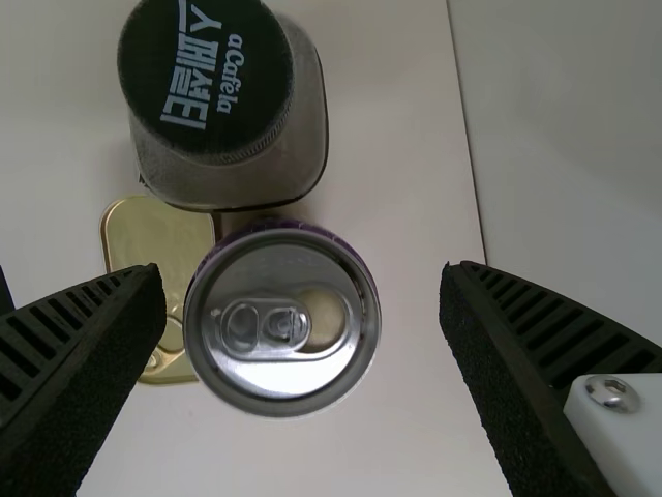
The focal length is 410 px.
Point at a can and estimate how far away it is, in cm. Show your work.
Location: (283, 315)
Edge pixels: (258, 415), (306, 223)
Span in pixels = √((306 − 258)² + (415 − 223)²) = 198 px
Physical span ≈ 5.7 cm
Distance = focal length × physical span / span in pixels = 410 × 5.7 / 198 = 11.8 cm
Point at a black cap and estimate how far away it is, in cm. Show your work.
Location: (205, 66)
Edge pixels: (120, 81), (293, 81)
Span in pixels = 293 − 120 = 173 px
Physical span ≈ 3.8 cm
Distance = focal length × physical span / span in pixels = 410 × 3.8 / 173 = 9.0 cm
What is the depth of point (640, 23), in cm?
14.5
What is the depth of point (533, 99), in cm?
20.7
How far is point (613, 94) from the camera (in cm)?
16.1
